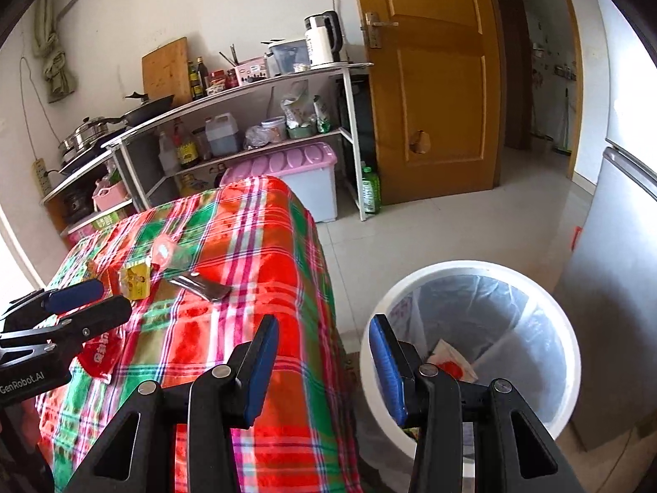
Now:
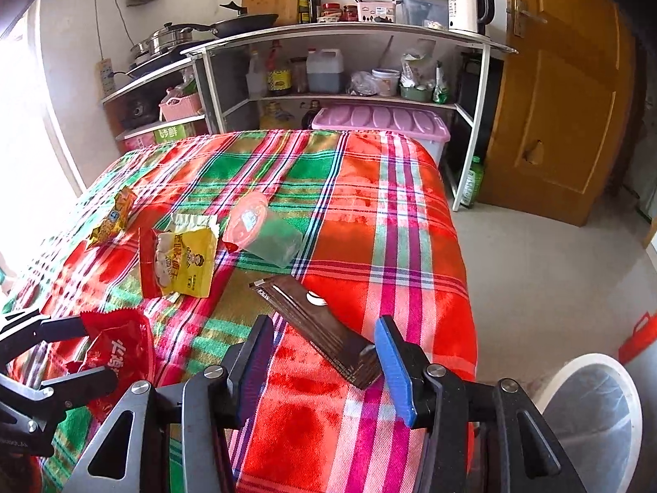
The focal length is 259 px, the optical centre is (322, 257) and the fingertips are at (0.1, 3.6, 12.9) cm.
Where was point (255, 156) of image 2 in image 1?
[168, 220]
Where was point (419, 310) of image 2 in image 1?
[249, 266]
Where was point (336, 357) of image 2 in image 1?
[206, 293]
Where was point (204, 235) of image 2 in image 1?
[143, 266]
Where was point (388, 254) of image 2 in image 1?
[236, 246]
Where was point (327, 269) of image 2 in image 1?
[205, 263]
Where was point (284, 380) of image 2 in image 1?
[184, 313]
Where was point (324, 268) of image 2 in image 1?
[203, 263]
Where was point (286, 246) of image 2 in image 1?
[186, 261]
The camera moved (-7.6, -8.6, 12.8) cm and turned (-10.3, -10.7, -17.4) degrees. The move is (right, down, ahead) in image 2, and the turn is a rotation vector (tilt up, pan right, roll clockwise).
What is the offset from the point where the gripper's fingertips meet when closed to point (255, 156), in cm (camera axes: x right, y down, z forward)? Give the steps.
Same point in image 1: (168, 220)
Lens distortion: too large to triangulate
Estimated depth ≈ 29.5 cm
Right of the camera ≈ -8.2 cm
Down from the camera ≈ -12.5 cm
From the fingertips = (right, down, depth) − fingertips = (-8.2, -12.5, 29.5) − (0.1, 3.6, 12.9) = (-8.3, -16.1, 16.6) cm
Is that point where the fingertips would close? no
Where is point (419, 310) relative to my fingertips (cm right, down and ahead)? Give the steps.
Same point in image 1: (249, 266)
Lens distortion: too large to triangulate
Estimated depth ≈ 14.2 cm
Right of the camera ≈ 5.7 cm
Down from the camera ≈ 3.1 cm
From the fingertips = (right, down, depth) − fingertips = (5.7, 3.1, 14.2) − (0.1, 3.6, 12.9) = (5.6, -0.5, 1.3) cm
Is that point where the fingertips would close? no
